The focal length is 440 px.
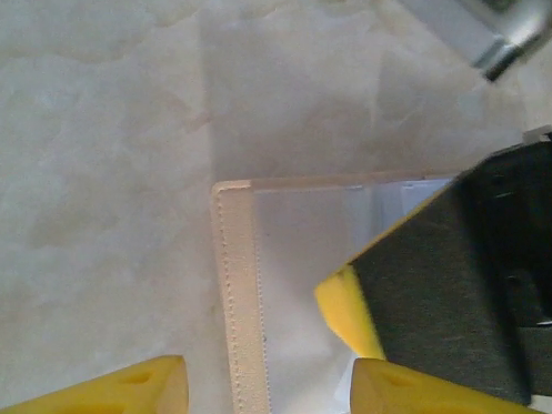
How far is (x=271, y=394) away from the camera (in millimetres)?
182

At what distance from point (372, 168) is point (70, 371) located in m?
0.153

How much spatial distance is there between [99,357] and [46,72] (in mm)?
115

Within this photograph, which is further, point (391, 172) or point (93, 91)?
point (391, 172)

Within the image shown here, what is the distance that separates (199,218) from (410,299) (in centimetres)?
9.5

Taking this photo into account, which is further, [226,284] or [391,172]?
[391,172]

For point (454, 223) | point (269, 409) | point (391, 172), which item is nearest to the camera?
point (454, 223)

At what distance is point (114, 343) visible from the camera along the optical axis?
0.169 metres

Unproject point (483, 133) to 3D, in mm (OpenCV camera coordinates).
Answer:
(102, -36, 218)

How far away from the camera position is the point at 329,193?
196 millimetres

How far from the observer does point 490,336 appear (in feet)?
0.352

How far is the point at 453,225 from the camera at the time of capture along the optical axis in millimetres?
107

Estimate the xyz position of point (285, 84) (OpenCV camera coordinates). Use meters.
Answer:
(0.004, -0.054, 0.195)

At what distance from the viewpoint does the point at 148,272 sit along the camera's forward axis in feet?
0.572

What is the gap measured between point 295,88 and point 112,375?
149 millimetres

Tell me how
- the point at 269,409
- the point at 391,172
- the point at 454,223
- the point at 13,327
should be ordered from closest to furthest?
the point at 454,223 < the point at 13,327 < the point at 269,409 < the point at 391,172

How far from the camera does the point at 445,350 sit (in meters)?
0.115

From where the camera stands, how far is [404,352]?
12.2 cm

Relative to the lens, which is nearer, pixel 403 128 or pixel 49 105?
pixel 49 105

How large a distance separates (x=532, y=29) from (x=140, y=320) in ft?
0.519

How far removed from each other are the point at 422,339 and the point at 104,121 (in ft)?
0.465

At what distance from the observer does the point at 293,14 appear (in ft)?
0.652

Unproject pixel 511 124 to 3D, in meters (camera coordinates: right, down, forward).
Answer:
(0.118, -0.041, 0.222)
